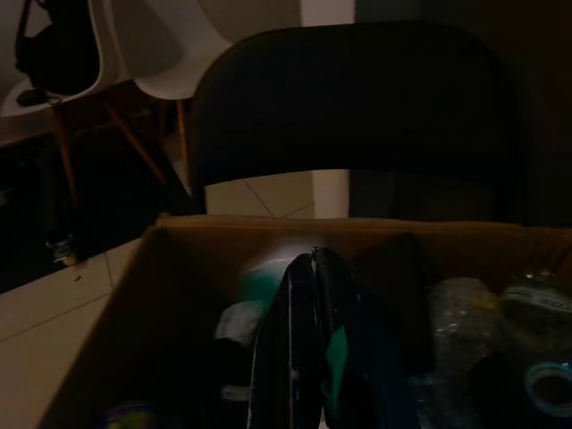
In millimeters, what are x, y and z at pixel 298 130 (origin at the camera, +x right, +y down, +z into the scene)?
(16, -105, 483)

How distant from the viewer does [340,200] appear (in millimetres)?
783

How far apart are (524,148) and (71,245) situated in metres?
1.28

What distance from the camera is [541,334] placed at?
31.1 centimetres

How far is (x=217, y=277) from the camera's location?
1.557 ft

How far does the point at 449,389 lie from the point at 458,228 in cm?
16.0

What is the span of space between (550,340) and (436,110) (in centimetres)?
27.7

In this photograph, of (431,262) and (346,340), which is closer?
(346,340)

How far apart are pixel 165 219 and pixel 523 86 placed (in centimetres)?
47.0

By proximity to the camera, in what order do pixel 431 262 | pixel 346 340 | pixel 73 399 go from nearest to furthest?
pixel 346 340
pixel 73 399
pixel 431 262

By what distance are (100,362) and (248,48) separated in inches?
15.18

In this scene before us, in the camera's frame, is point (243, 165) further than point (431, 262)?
Yes

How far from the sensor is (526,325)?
31.9cm

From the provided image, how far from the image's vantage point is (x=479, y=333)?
1.057 ft

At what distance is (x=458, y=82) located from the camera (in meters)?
0.44

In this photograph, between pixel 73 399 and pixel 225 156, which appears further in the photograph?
pixel 225 156

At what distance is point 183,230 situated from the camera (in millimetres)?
425

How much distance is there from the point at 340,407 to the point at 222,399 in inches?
12.37

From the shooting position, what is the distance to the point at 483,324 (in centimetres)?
32.4

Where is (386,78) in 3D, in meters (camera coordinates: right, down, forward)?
(0.124, -0.162, 0.452)

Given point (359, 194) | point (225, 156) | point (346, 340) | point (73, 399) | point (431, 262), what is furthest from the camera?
point (359, 194)

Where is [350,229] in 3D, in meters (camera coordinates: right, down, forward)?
(0.071, 0.021, 0.402)

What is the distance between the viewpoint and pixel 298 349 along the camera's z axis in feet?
0.22
